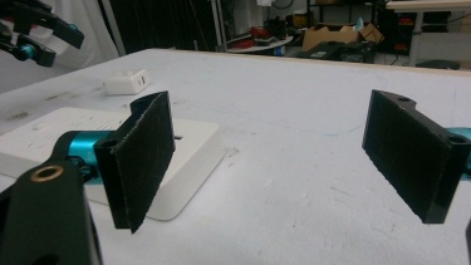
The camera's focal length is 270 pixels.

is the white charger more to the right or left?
Left

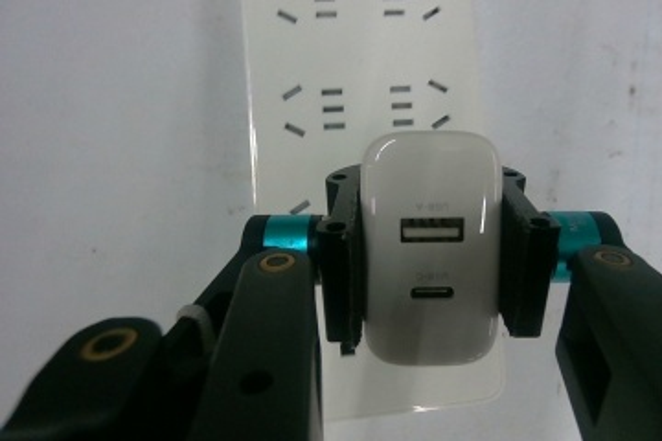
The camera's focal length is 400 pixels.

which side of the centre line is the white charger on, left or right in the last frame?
Right

